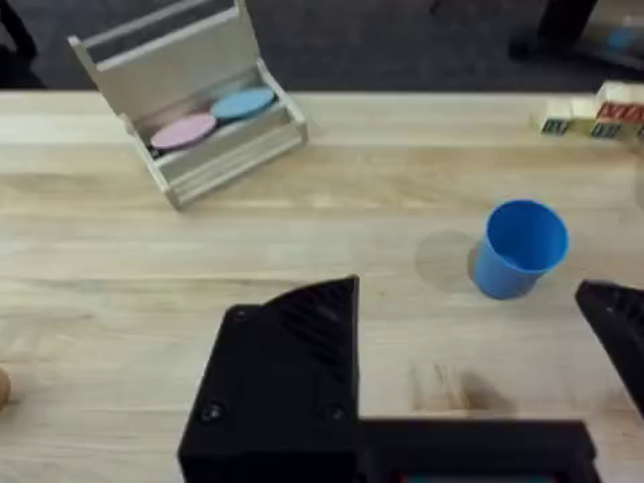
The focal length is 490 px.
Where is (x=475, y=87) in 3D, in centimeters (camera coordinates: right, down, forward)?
(55.6, -55.5, 173.2)

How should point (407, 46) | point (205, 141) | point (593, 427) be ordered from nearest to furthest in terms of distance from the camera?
point (593, 427)
point (205, 141)
point (407, 46)

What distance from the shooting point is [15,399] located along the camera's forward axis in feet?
1.767

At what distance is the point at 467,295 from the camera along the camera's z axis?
1.705 feet

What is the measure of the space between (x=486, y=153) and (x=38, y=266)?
0.562 meters

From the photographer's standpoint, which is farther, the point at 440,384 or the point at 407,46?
the point at 407,46

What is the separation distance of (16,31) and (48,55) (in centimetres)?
11.7

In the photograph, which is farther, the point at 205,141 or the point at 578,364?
the point at 205,141

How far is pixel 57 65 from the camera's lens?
1895mm

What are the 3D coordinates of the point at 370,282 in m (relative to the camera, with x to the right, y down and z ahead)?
(0.055, 0.045, 0.537)

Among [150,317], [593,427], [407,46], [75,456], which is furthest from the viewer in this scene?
[407,46]

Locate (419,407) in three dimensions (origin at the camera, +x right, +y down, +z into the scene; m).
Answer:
(0.096, 0.163, 0.474)

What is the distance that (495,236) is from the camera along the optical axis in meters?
0.508

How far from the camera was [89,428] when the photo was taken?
0.517 metres

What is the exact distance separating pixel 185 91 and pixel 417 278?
0.396 m

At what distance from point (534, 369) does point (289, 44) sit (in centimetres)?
169.6

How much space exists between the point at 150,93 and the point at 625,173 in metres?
0.602

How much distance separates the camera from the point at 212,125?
2.107 ft

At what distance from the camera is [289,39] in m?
1.900

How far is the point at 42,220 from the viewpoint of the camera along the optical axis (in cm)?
63.8

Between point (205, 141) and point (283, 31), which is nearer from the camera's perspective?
point (205, 141)

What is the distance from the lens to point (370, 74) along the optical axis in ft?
5.886

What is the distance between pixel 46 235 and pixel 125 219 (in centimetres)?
9.7
